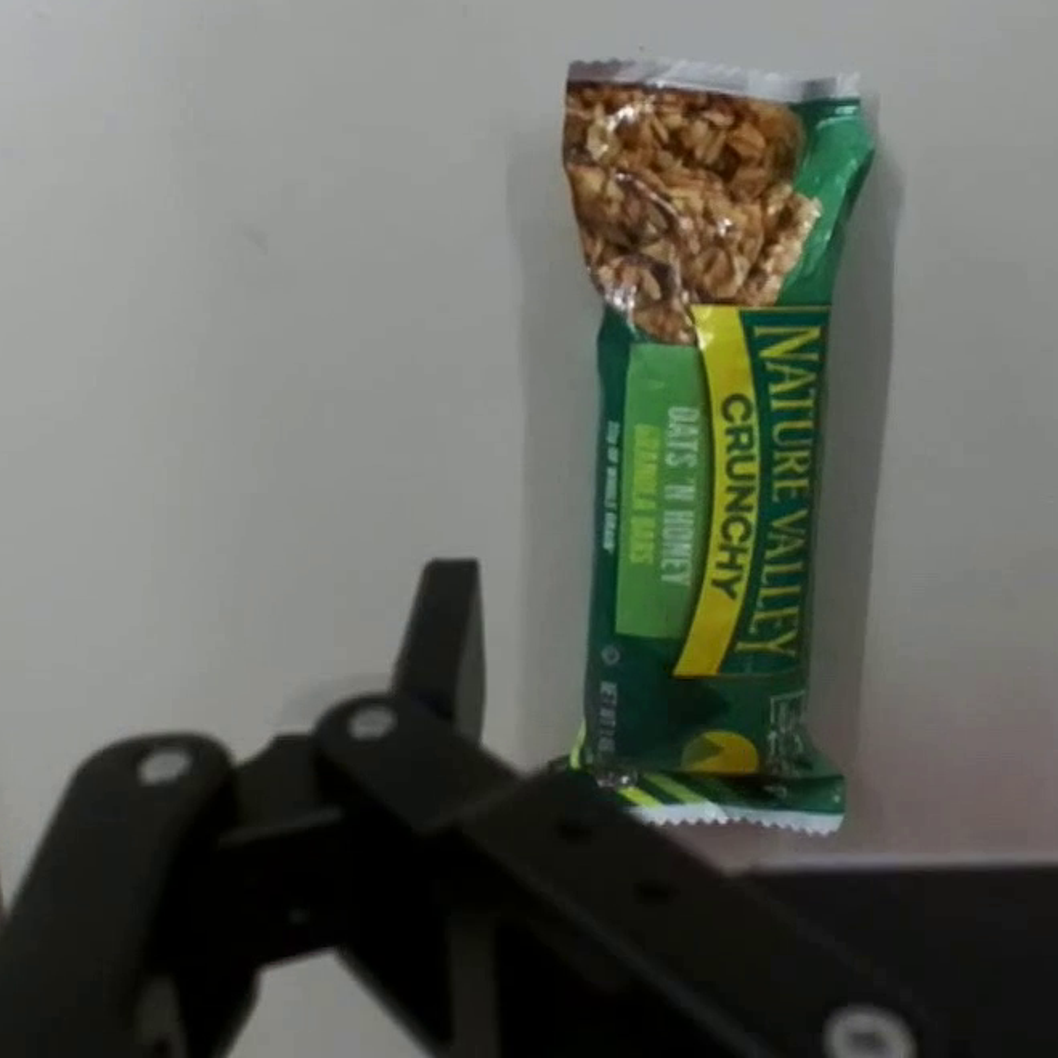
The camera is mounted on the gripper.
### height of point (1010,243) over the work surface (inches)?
0.0 inches

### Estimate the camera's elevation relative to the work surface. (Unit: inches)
8.8 inches

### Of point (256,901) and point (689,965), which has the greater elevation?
point (689,965)

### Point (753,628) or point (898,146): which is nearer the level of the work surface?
point (898,146)

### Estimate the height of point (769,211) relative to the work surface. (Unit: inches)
0.8 inches

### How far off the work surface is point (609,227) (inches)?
0.8 inches

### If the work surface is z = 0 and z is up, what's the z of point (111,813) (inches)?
5.2 inches

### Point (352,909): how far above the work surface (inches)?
4.9 inches

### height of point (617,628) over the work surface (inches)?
0.9 inches

